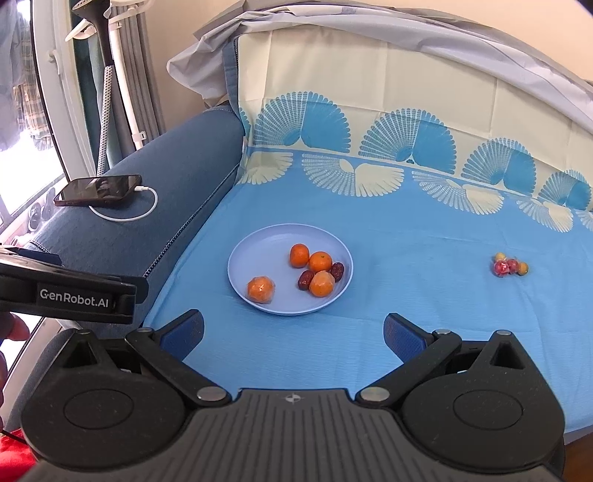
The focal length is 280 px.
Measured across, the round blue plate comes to 19.9 centimeters.
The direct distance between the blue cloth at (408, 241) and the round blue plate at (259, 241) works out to 27.9 centimeters.
